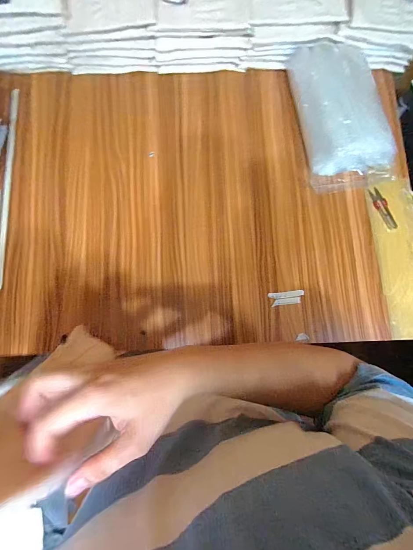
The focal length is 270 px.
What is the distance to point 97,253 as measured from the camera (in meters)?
0.600

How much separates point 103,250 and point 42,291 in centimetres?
15.2

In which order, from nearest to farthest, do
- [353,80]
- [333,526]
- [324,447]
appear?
[333,526], [324,447], [353,80]

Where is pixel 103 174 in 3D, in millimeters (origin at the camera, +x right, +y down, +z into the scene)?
(-237, -232, 626)

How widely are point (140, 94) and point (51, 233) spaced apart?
0.396m

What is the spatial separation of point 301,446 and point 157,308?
399mm

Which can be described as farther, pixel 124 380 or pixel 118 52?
pixel 118 52

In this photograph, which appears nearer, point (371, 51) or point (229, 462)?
point (229, 462)

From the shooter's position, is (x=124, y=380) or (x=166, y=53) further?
(x=166, y=53)

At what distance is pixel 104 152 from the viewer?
63.3cm

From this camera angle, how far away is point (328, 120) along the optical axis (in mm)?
564

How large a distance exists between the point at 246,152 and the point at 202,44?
9.70 inches

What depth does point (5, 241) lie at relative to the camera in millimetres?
598

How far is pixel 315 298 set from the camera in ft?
1.922

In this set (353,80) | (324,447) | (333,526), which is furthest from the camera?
(353,80)

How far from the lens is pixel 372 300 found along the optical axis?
58.6 cm

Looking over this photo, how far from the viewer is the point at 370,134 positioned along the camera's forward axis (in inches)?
21.49

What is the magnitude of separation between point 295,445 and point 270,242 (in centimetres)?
43.2

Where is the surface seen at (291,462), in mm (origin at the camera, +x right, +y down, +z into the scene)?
(69, 151, 218)

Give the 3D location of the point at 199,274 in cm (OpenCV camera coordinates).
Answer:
(-1.6, 0.0, 58.9)

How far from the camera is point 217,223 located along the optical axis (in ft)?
2.002

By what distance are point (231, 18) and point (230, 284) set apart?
541mm

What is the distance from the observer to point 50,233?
1.971 ft
